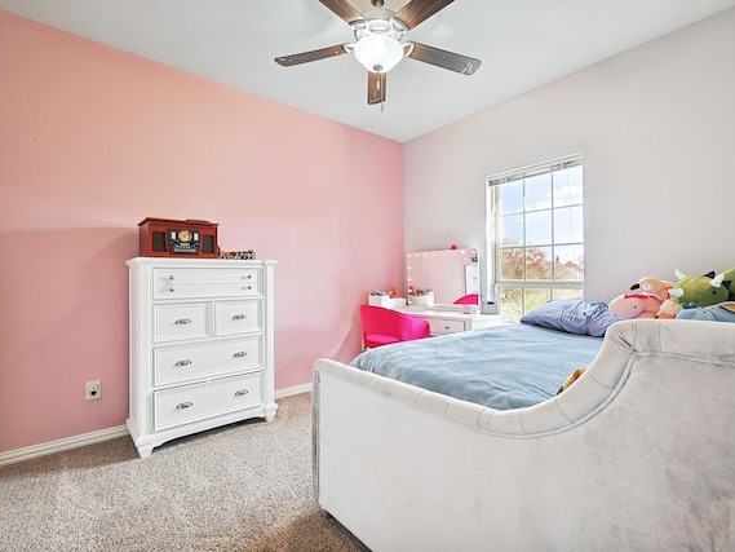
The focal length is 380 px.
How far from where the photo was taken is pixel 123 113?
263cm

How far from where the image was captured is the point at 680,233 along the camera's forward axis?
230cm

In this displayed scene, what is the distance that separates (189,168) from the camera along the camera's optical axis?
289cm

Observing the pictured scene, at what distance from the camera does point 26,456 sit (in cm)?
228

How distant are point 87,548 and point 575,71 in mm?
3917

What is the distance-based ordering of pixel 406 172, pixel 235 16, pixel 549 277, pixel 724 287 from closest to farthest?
pixel 724 287 → pixel 235 16 → pixel 549 277 → pixel 406 172

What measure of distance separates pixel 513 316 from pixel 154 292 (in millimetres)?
2838

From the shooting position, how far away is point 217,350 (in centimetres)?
256

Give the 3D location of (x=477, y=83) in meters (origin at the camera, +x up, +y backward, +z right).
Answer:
(1.52, -2.95, 0.87)

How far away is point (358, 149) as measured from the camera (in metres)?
3.89

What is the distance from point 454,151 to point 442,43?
4.51ft

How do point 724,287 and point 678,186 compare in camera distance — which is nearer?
point 724,287

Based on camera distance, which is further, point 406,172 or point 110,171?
point 406,172

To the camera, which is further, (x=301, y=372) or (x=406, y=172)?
(x=406, y=172)

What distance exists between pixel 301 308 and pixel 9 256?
195 centimetres

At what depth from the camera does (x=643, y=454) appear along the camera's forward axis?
698mm

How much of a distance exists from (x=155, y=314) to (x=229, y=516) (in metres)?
1.25

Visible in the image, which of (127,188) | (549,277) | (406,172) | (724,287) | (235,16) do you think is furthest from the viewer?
(406,172)

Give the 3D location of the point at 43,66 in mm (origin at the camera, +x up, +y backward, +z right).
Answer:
(1277, -2383, -1971)

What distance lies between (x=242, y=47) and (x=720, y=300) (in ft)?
10.3

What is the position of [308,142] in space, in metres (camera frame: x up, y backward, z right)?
(1.23, -3.53, -0.54)

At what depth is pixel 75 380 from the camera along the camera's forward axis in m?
2.46

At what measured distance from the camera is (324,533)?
1.54m
